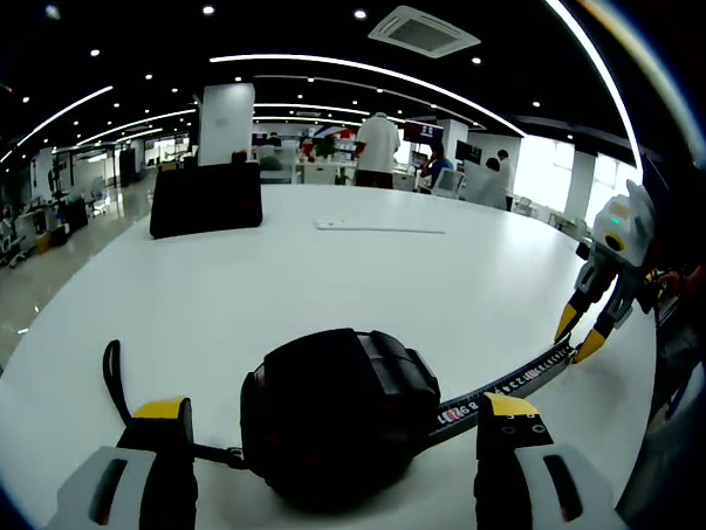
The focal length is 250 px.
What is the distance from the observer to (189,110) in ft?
13.30

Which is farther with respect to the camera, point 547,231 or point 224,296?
point 547,231

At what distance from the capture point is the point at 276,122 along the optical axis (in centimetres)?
537.4

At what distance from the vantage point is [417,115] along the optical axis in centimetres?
579.6

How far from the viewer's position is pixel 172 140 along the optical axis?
4.26 m

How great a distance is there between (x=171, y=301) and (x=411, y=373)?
0.25m

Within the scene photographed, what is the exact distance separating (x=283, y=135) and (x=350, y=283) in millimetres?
6338

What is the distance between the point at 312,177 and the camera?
3.42 m

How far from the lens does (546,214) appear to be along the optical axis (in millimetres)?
3905

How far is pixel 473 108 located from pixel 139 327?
6445 mm

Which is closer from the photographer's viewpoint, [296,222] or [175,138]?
[296,222]

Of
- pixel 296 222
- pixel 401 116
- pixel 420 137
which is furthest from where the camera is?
pixel 401 116

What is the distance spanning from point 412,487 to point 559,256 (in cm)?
78.3

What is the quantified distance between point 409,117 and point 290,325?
716.6 cm

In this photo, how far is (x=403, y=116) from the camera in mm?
5854

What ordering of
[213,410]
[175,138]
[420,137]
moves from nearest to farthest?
[213,410] < [420,137] < [175,138]

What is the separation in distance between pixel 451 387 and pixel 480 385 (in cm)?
2.7

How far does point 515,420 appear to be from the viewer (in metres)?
0.07

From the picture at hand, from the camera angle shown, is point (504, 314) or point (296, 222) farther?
point (296, 222)

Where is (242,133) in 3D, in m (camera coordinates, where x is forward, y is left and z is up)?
(4.324, 2.266, 2.784)

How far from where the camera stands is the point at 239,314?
0.21 m

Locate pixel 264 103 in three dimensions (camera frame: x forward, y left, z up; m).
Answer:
(4.954, 2.159, 4.063)

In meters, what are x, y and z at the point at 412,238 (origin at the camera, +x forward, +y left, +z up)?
(0.464, -0.114, 0.052)
